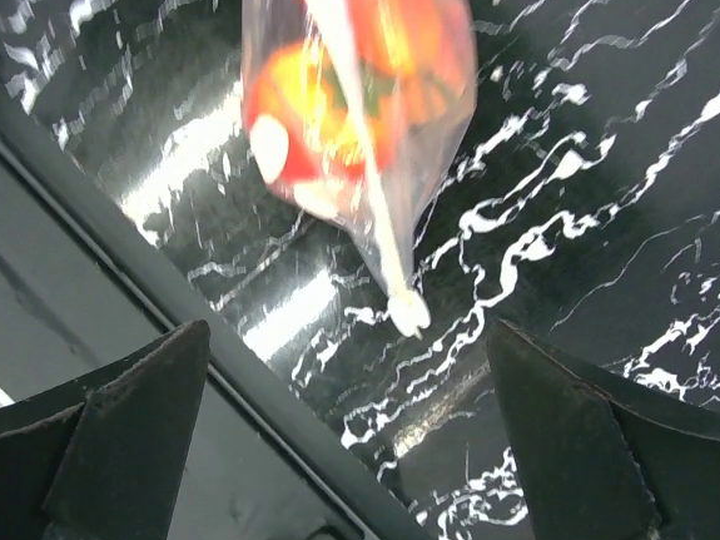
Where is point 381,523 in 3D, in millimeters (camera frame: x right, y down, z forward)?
(16, 195, 377)

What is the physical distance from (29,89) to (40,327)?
0.552 feet

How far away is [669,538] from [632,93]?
342mm

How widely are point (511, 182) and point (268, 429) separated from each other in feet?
0.824

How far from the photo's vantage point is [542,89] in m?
0.334

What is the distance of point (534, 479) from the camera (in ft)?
0.379

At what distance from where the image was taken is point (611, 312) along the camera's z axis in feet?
1.162

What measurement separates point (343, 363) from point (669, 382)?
240mm

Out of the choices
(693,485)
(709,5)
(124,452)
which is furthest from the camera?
(709,5)

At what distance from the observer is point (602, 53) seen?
331 millimetres

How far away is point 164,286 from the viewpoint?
352 mm

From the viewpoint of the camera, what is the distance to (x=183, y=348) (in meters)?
0.126

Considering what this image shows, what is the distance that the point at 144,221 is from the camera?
0.345 metres

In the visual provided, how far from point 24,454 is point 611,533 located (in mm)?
91

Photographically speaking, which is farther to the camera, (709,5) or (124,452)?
(709,5)

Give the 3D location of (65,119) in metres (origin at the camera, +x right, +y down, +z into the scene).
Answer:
(-0.205, -0.105, 0.336)

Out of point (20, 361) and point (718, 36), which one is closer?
point (718, 36)

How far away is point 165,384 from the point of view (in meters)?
0.115

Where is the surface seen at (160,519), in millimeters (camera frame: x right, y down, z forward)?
(-46, 58, 112)

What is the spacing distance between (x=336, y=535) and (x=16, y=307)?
11.46 inches

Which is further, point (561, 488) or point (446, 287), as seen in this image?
point (446, 287)

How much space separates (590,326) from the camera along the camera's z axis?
1.166 feet

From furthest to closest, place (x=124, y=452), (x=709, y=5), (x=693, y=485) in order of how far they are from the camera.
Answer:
(x=709, y=5)
(x=124, y=452)
(x=693, y=485)
